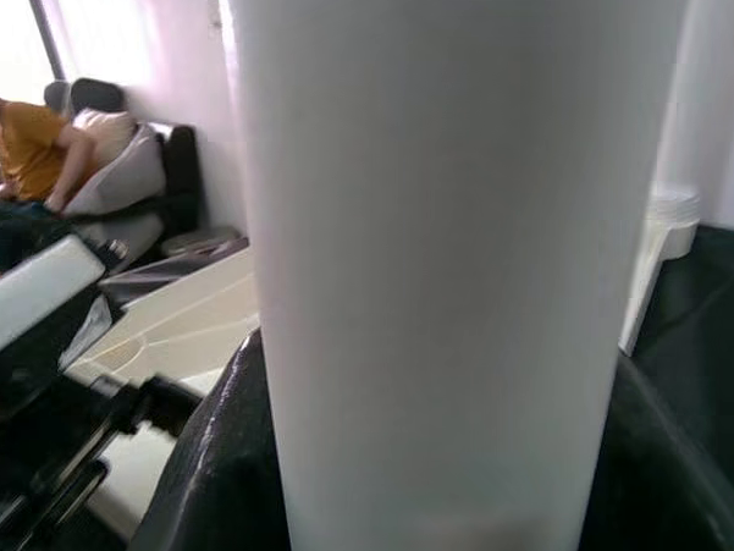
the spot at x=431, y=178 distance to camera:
4.6 cm
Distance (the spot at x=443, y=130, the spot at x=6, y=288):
12.3 cm
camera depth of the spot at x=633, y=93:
4.7 cm
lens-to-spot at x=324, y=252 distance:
5.1 cm
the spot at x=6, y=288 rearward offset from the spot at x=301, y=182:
7.0 cm
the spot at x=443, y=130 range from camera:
4.4 cm
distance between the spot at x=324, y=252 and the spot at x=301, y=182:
0.8 cm
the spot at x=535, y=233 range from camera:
4.9 cm
